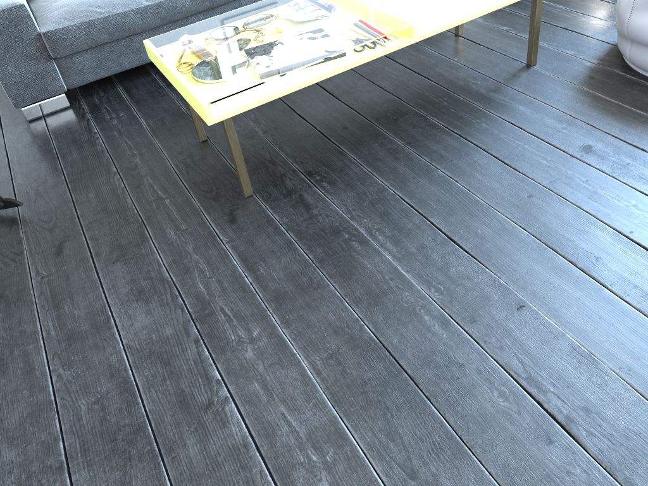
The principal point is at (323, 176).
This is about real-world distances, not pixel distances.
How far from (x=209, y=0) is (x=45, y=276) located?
57.1 inches

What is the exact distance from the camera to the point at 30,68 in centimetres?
232

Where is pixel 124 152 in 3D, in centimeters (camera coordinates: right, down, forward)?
(-75, -9, 211)

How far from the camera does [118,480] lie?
1113mm

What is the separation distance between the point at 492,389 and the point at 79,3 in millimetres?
2222

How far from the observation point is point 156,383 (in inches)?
50.4

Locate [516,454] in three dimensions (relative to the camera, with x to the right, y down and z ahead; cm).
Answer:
(36, 52, 104)

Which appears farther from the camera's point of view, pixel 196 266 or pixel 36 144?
pixel 36 144

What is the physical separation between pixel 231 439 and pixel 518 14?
223 cm

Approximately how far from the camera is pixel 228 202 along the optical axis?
5.84ft

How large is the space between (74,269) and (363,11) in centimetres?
998

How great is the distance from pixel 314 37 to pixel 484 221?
987cm

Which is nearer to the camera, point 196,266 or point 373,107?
point 196,266

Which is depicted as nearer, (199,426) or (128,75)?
(199,426)

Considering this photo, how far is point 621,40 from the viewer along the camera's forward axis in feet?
6.84

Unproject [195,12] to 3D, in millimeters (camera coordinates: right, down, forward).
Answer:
(-589, -748, 2547)

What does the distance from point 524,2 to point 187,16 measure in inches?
63.2

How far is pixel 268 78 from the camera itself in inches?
431

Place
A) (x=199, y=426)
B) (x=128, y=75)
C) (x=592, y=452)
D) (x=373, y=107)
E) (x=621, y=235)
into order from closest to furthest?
(x=592, y=452)
(x=199, y=426)
(x=621, y=235)
(x=373, y=107)
(x=128, y=75)

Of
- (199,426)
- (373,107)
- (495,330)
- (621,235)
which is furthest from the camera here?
(373,107)

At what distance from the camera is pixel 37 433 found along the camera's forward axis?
1.22 m

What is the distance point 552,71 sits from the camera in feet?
7.05

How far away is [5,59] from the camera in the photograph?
7.41ft
